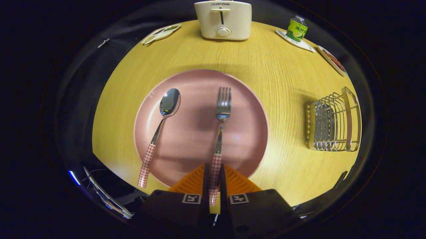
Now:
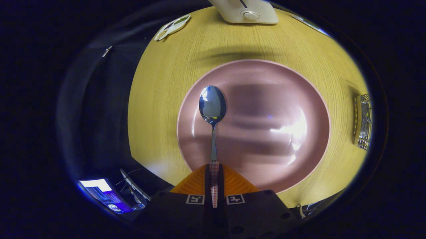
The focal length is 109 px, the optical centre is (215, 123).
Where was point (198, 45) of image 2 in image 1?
[171, 55]
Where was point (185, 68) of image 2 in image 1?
[154, 73]
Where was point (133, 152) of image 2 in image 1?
[96, 148]
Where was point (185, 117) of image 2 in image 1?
[142, 113]
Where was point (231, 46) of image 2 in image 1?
[196, 59]
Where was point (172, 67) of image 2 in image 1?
[144, 71]
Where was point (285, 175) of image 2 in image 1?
hidden
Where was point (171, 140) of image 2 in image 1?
[128, 137]
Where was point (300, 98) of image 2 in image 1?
[242, 104]
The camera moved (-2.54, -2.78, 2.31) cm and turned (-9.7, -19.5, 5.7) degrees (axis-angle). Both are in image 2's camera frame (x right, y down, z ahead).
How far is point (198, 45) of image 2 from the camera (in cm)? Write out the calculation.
Same point in image 1: (171, 55)
Lens distortion: too large to triangulate
Depth by eye: about 17.7 cm
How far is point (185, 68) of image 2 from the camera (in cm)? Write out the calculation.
Same point in image 1: (154, 73)
Lens distortion: too large to triangulate
Depth by eye: about 19.3 cm
